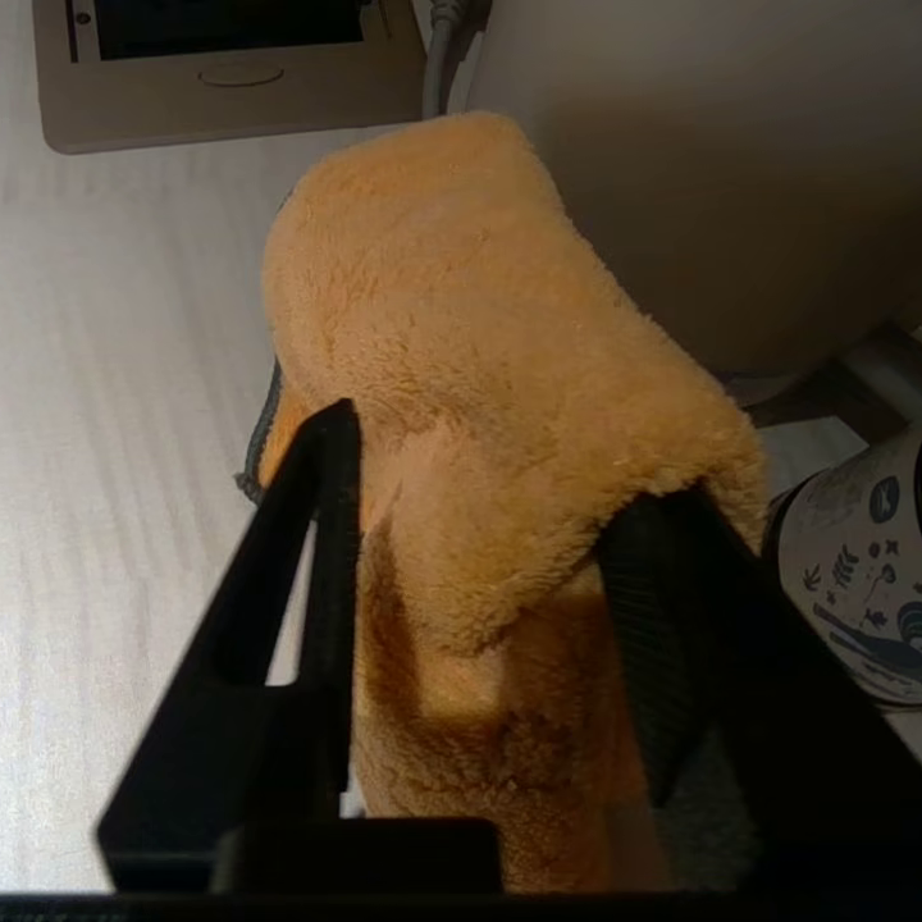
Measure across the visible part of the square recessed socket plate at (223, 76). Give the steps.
True span ≈ 13.6 cm
Endpoints: (39, 76), (420, 76)
Apparent span = 420 - 39 = 381 px
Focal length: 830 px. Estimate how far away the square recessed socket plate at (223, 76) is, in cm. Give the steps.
Depth = focal length × true span / apparent span = 830 × 13.6 / 381 = 29.6 cm
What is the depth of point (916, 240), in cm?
17.5
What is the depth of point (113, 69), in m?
0.29
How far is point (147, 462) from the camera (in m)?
0.24
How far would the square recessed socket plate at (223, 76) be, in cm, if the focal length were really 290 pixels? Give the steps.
Depth = focal length × true span / apparent span = 290 × 13.6 / 381 = 10.4 cm
